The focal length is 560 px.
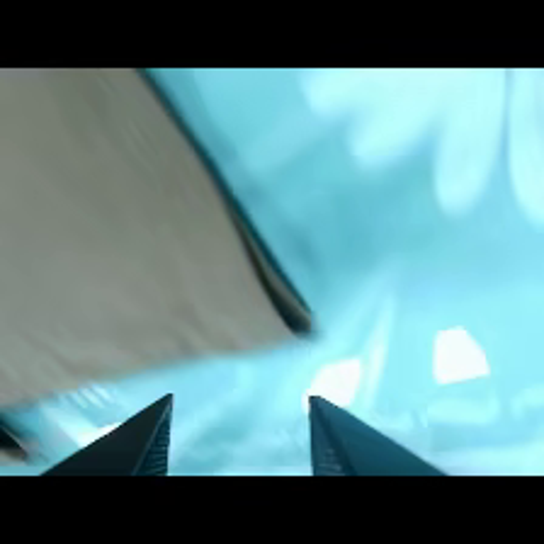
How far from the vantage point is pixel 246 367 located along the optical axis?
271mm

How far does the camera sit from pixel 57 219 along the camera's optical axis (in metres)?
0.279

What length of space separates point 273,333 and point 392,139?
0.108 meters

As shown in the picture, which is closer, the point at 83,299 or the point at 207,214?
the point at 207,214

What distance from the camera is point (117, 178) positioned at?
23.6 centimetres

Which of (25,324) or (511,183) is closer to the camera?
(511,183)

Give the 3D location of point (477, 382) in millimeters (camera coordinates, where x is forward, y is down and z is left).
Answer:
(199, 29, -86)

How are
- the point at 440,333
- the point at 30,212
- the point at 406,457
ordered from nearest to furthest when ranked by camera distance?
1. the point at 406,457
2. the point at 440,333
3. the point at 30,212

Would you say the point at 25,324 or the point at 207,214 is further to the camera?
the point at 25,324

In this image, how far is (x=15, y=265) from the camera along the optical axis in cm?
32.7

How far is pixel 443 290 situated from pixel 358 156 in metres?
0.052

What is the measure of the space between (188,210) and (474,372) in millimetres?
124

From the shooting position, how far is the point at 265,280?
0.226m

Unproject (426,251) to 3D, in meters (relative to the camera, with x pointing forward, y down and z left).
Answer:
(0.177, -0.016, -0.060)

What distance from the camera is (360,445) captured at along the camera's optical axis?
149 millimetres

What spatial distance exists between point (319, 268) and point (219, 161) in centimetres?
5.3

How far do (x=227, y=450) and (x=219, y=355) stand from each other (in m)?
0.085

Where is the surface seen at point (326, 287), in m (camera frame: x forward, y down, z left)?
(0.210, -0.005, -0.034)

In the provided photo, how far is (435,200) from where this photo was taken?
16.5cm

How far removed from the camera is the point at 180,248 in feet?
0.795

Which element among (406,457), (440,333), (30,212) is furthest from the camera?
(30,212)

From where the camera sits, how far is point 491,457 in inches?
8.58
